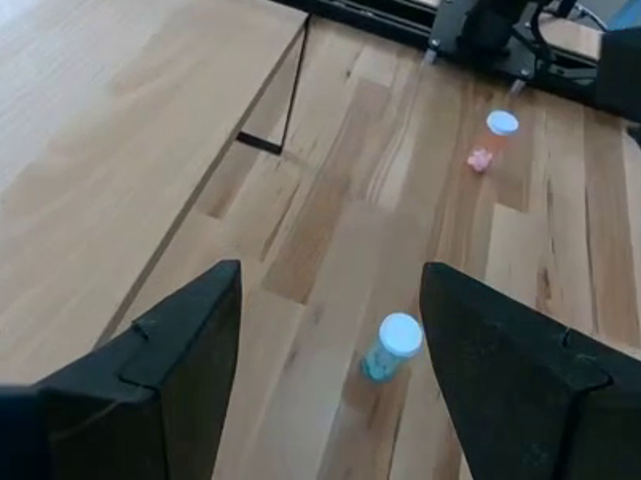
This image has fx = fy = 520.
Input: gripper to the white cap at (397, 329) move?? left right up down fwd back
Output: To get to the white cap at (397, 329): 5.5 centimeters to the right, 13.3 centimeters down and 18.0 centimeters forward.
